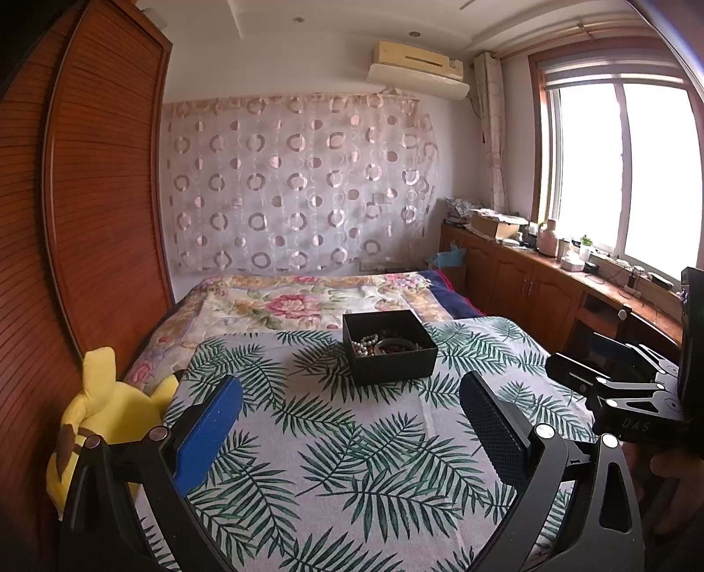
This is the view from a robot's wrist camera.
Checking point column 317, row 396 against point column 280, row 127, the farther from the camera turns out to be point column 280, row 127.
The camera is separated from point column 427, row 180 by 2.10 m.
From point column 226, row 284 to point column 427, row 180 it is 1.79 m.
